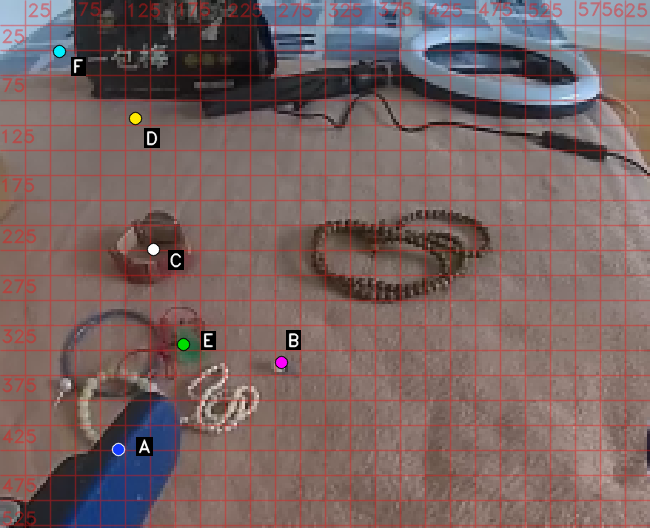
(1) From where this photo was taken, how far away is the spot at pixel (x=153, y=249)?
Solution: 42.9 cm
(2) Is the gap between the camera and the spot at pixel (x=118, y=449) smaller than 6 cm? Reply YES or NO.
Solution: NO
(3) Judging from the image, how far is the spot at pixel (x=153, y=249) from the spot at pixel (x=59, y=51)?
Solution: 59.4 cm
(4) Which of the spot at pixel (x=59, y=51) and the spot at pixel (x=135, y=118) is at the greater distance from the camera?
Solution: the spot at pixel (x=59, y=51)
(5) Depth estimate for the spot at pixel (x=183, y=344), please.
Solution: 35.6 cm
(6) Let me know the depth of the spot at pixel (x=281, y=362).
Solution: 34.2 cm
